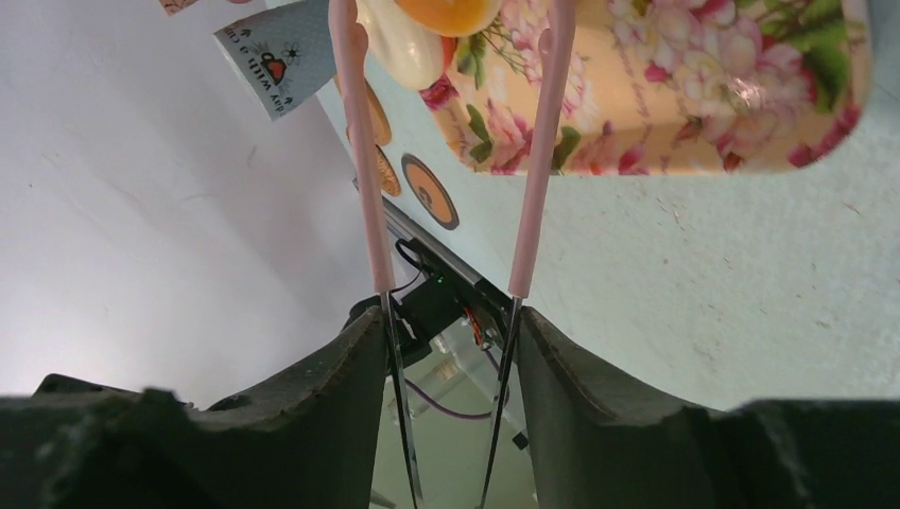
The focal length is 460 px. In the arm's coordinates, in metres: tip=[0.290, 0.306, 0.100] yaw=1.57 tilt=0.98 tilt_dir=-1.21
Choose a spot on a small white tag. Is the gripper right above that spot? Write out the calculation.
Small white tag: at (278, 51)
Going straight down, the gripper lands at: (654, 166)
Offset right in the image ~ -0.240 m
Offset up in the image ~ -0.089 m (as if seen from straight overhead; perspective puts the point's pixel above the landing spot)
Image right, in the arm's axes = (cos(yaw), sin(yaw)) = (cos(1.57), sin(1.57)) = (0.001, 1.000)
Image up, in the arm's axes = (-sin(yaw), cos(yaw)) = (-1.000, 0.001)
Move = offset right * image right + offset up * image up = -0.240 * (0.001, 1.000) + (-0.089) * (-1.000, 0.001) = (0.089, -0.240) m
Target = tip + move = (0.290, 0.306) + (0.089, -0.240) = (0.379, 0.066) m
Length of the move = sqrt(0.089**2 + (-0.240)**2) = 0.256 m
Lined up (within 0.02 m)? 0.256 >= 0.02, so no
